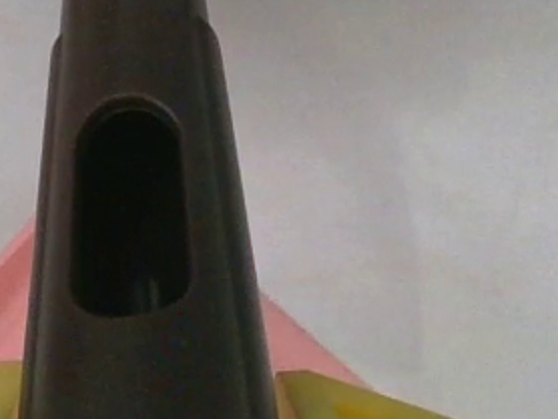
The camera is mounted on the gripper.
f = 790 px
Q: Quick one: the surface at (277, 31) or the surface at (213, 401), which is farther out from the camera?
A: The surface at (277, 31)
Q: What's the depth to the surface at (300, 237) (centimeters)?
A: 26 cm
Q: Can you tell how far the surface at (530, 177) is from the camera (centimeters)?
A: 24 cm
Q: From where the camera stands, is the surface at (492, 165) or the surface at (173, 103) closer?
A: The surface at (173, 103)
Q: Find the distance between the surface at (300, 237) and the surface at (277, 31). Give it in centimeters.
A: 7 cm
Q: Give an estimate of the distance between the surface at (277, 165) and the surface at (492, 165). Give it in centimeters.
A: 6 cm
